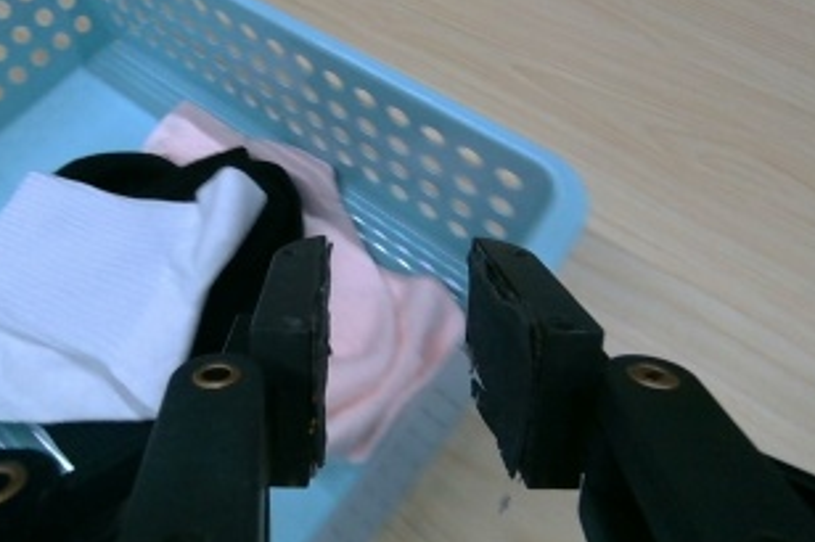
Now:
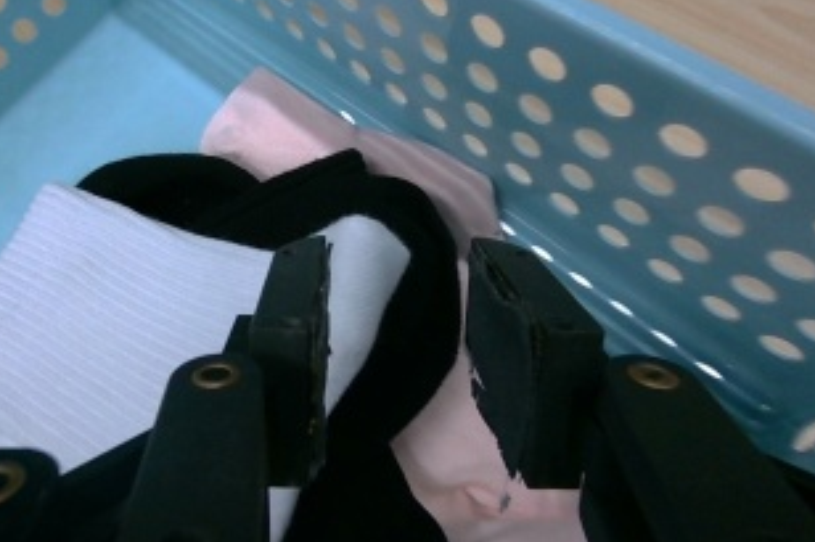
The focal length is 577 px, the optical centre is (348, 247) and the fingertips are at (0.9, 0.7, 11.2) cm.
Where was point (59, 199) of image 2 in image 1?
[40, 180]
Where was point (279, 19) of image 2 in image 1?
[199, 69]
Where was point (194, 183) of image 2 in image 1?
[135, 169]
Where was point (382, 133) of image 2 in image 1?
[264, 139]
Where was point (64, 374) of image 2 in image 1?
[43, 286]
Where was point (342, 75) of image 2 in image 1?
[238, 103]
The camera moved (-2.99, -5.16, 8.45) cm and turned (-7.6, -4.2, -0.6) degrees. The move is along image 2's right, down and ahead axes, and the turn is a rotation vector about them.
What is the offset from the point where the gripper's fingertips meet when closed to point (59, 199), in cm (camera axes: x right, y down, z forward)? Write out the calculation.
In image 1: (40, 180)
Lens distortion: small
With the camera's turn undone = (40, 180) rotated by (7.6, 4.2, 0.6) degrees = (87, 102)
Parallax in y = 102 - 199 = -97 px
Pixels from centre = 102 - 247 = -145 px
Depth = (focal length × move down - pixels from centre × move ahead) / parallax = (577 × (-5.16) - (-145) × 8.45) / (-97) = (-2977.32 - (-1225.25)) / (-97) = -1752.07 / (-97) = 18.1 cm
Right of the camera = (x - centre x) × depth / focal length = (59 - 348) × 18.1 / 577 = -9.1 cm
Down from the camera = (y - centre y) × depth / focal length = (199 - 247) × 18.1 / 577 = -1.5 cm
From the fingertips = (right, down, depth) - fingertips = (-9.1, -1.5, 18.1) - (0.9, 0.7, 11.2) = (-10.0, -2.2, 6.9) cm
Would the fingertips close on that exact spot? no
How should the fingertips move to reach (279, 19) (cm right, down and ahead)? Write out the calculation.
In image 1: (199, 69)
Lens distortion: small
With the camera's turn undone = (199, 69) rotated by (7.6, 4.2, 0.6) degrees = (239, -17)
Parallax in x = 239 - 279 = -40 px
Pixels from centre = 239 - 348 = -109 px
Depth = (focal length × move right - pixels from centre × move ahead) / parallax = (577 × (-2.99) - (-109) × 8.45) / (-40) = (-1725.23 - (-921.05)) / (-40) = -804.18 / (-40) = 20.1 cm
Right of the camera = (x - centre x) × depth / focal length = (279 - 348) × 20.1 / 577 = -2.4 cm
Down from the camera = (y - centre y) × depth / focal length = (19 - 247) × 20.1 / 577 = -7.9 cm
From the fingertips = (right, down, depth) - fingertips = (-2.4, -7.9, 20.1) - (0.9, 0.7, 11.2) = (-3.3, -8.6, 8.9) cm
Would the fingertips close on that exact spot? no
